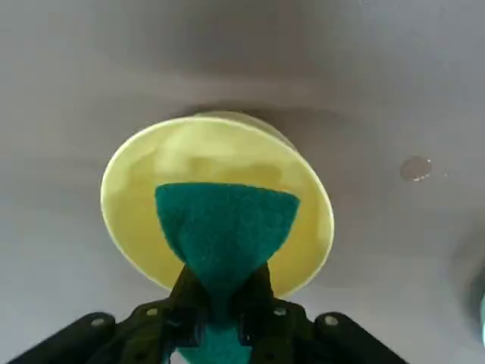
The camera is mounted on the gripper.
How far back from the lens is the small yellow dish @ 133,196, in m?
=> Roughly 0.169 m from the viewpoint.
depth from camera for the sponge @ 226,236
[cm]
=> About 12.4 cm.
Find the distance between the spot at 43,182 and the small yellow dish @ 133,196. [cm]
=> roughly 8.9 cm
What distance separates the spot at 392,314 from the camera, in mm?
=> Roughly 233 mm from the viewpoint.
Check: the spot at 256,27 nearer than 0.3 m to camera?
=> yes
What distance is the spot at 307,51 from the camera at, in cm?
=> Looks like 14.4 cm.
